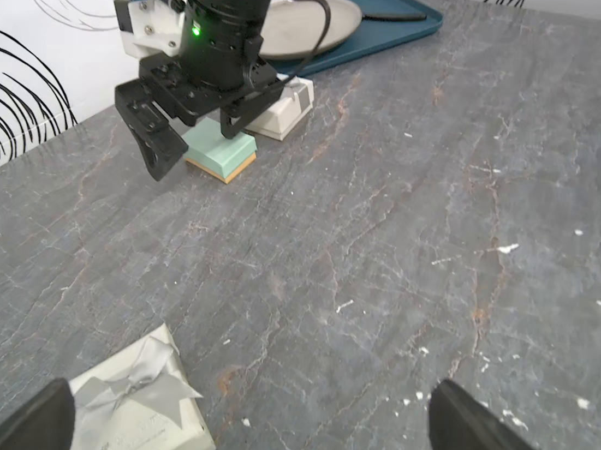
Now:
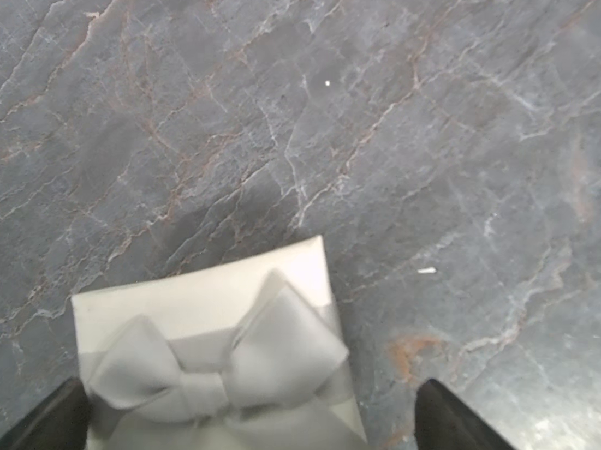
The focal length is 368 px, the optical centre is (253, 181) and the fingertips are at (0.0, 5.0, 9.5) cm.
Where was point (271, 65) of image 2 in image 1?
[150, 283]
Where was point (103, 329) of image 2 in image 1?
[77, 388]
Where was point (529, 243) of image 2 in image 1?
[264, 315]
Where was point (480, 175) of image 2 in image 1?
[240, 296]
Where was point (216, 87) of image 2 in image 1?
[126, 299]
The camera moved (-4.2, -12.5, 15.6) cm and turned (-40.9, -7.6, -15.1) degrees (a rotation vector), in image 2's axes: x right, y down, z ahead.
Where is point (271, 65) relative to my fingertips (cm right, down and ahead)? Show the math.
Match in image 1: (150, 283)
Lens distortion: small, but non-square pixels can throw off triangulation
Estimated depth ≈ 14.4 cm
Right of the camera ≈ 0.7 cm
Down from the camera ≈ -4.3 cm
From the fingertips = (right, down, depth) - fingertips = (0.7, -4.3, 14.4) - (0.0, 5.0, 9.5) = (0.7, -9.3, 4.9) cm
Between the fingers? no
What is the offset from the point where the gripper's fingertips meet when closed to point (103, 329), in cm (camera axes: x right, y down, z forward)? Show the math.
Match in image 1: (77, 388)
Lens distortion: small, but non-square pixels can throw off triangulation
Estimated depth ≈ 10.0 cm
Right of the camera ≈ -4.1 cm
Down from the camera ≈ 3.8 cm
From the fingertips = (right, down, depth) - fingertips = (-4.1, 3.8, 10.0) - (0.0, 5.0, 9.5) = (-4.1, -1.2, 0.5) cm
Between the fingers? maybe
